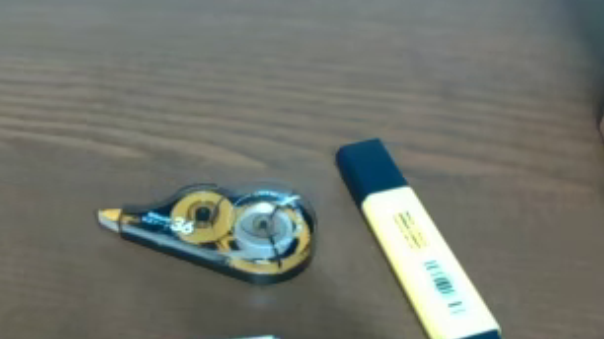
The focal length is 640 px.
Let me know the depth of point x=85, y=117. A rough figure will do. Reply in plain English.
Roughly 343 millimeters from the viewpoint.
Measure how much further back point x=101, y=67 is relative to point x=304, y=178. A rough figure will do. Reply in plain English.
Roughly 58 millimeters.
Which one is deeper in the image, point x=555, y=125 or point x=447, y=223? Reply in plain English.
Point x=555, y=125 lies farther out.
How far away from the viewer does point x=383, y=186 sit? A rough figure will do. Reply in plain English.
I'd estimate 298 millimeters.
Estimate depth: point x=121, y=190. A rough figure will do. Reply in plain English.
306 millimeters from the camera.
